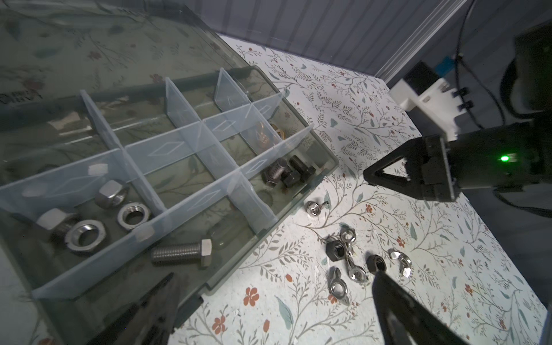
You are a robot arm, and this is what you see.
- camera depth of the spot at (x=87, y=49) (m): 0.247
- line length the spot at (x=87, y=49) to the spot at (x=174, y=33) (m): 0.131
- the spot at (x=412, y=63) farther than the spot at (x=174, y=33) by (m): 0.323
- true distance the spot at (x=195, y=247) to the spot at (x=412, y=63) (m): 0.828
